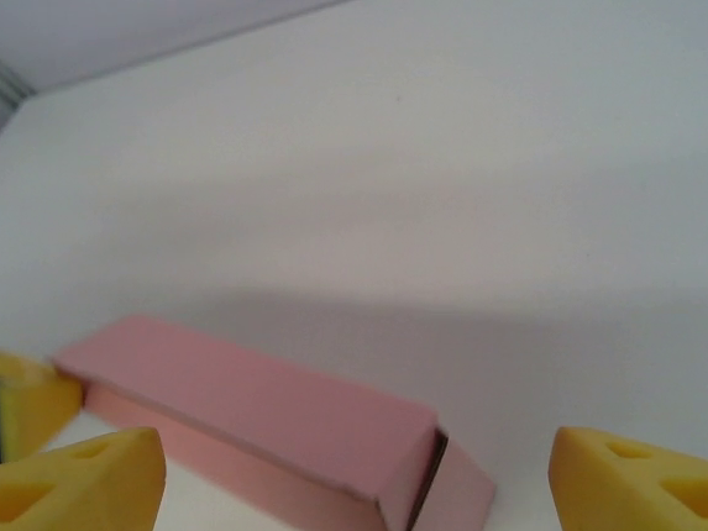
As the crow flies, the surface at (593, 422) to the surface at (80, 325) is 36.3cm.
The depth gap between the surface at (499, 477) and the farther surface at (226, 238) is 15.5cm.
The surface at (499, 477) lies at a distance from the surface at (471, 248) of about 12.6cm.
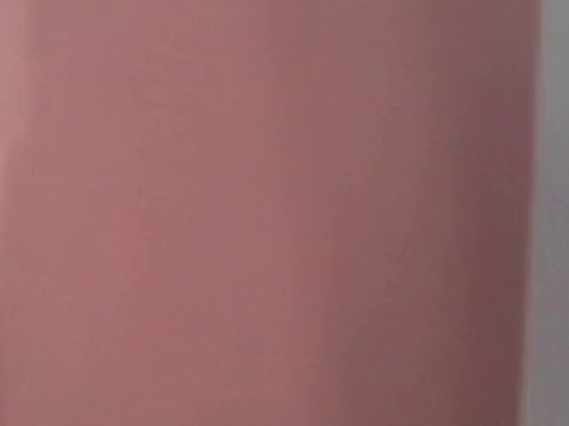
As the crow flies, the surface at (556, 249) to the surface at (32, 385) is 13.7cm.
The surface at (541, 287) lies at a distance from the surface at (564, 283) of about 0.5cm.
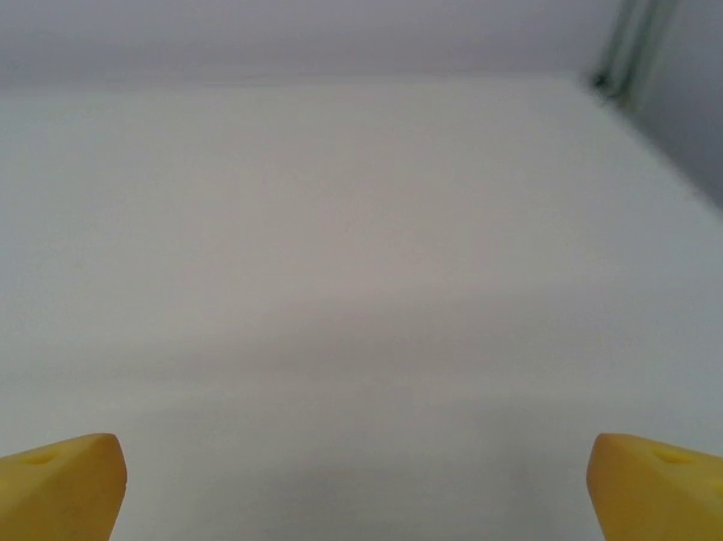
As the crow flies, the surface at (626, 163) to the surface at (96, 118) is 39.7cm.
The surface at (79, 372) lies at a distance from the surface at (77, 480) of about 13.9cm.
